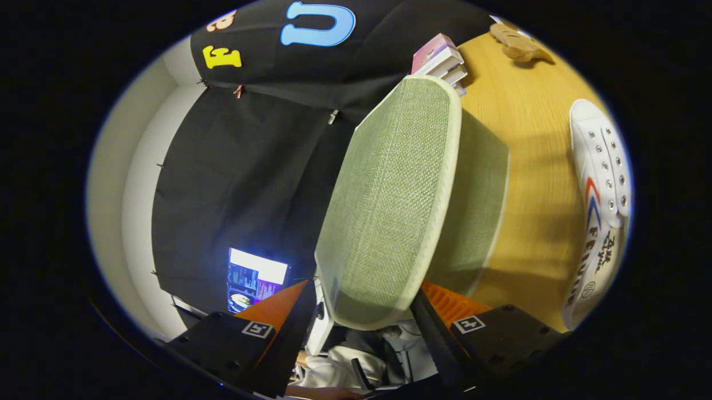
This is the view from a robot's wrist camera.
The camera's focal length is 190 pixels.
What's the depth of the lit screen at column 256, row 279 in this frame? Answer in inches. Approximately 32.8 in.
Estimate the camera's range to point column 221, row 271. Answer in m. Approximately 0.828 m.
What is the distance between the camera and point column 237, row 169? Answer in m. Approximately 0.890 m.
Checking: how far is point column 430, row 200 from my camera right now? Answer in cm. Approximately 10.0 cm.
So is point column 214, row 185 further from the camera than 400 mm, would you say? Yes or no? Yes.
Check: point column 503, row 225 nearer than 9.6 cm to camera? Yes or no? No.
